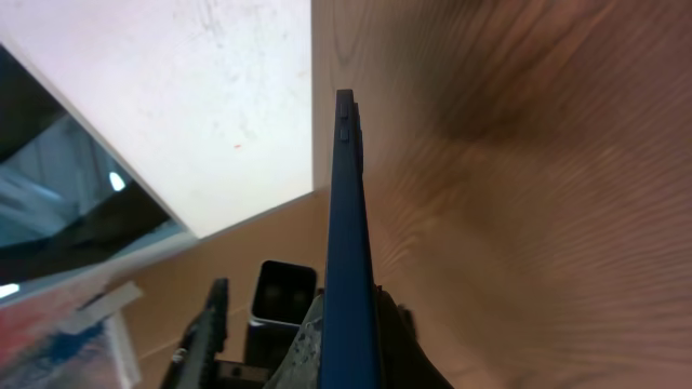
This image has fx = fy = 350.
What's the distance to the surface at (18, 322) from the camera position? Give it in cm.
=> 85 cm, roughly.
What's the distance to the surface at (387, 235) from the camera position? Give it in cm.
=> 59 cm, roughly.
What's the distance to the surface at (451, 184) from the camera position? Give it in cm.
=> 36 cm, roughly.
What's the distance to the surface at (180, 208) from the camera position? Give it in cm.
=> 82 cm, roughly.
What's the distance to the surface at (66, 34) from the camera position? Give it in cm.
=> 39 cm, roughly.
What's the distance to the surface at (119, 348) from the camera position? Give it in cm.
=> 81 cm, roughly.
